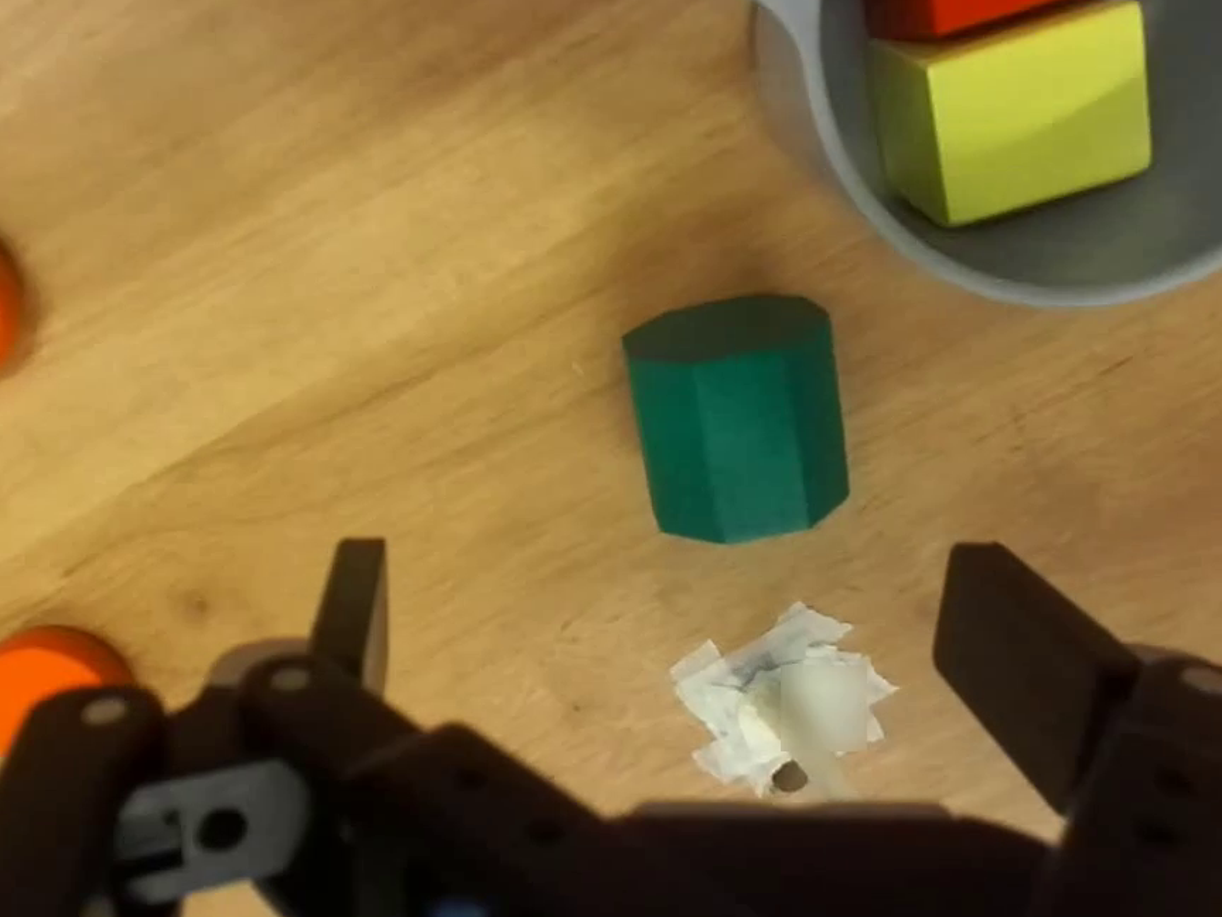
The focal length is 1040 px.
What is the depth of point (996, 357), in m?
0.218
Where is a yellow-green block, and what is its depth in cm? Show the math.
Position in the image: (1013, 106)
Edge pixels: (1000, 29), (1035, 202)
Span in the image = sqrt((1035 - 1000)^2 + (202 - 29)^2) = 177 px
True span ≈ 2.9 cm
Distance from the camera = focal length * true span / span in the image = 1040 * 2.9 / 177 = 17.0 cm
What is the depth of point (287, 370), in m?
0.222
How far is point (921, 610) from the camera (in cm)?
23.9
